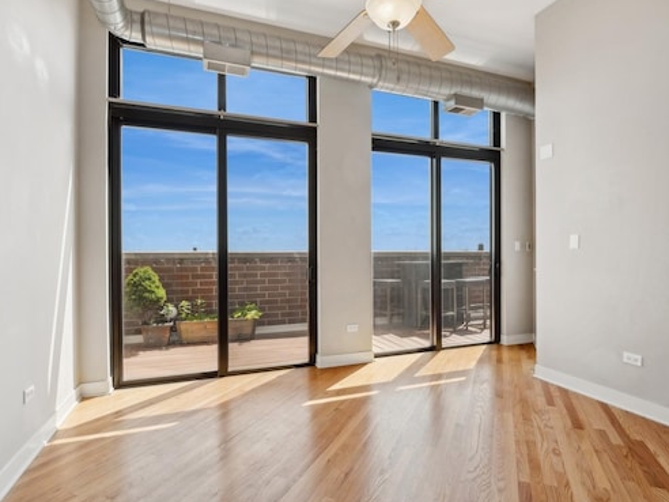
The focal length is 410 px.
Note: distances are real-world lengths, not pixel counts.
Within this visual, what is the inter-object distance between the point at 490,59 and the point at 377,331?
3419mm

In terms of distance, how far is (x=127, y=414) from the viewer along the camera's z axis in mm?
3060

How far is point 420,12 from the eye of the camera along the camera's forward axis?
244 cm

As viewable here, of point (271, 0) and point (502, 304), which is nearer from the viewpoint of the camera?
point (271, 0)

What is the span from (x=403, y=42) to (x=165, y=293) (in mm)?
3487

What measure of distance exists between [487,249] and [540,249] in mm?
1372

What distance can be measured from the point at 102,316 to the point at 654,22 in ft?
16.0

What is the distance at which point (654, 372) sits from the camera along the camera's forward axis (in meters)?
3.00

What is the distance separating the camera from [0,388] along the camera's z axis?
2074 mm

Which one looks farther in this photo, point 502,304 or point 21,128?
point 502,304

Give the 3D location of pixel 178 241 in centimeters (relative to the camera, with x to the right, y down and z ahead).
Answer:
(-146, -9, 388)

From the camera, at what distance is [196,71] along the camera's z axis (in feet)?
13.0

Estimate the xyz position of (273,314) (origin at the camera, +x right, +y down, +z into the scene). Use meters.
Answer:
(-0.63, 0.67, 4.27)

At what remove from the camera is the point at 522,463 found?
7.58 feet

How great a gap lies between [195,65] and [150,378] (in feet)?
9.71

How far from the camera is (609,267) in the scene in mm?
3349

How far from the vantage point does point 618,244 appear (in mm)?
3290

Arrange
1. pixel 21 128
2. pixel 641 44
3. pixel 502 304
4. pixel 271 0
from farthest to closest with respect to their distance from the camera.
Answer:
pixel 502 304, pixel 271 0, pixel 641 44, pixel 21 128

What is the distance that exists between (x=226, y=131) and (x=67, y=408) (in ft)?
8.89

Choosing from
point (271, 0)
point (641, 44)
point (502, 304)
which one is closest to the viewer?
point (641, 44)

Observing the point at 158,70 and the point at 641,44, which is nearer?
the point at 641,44

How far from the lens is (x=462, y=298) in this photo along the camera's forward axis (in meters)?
5.26

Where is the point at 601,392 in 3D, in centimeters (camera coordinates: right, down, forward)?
(222, 118, 336)
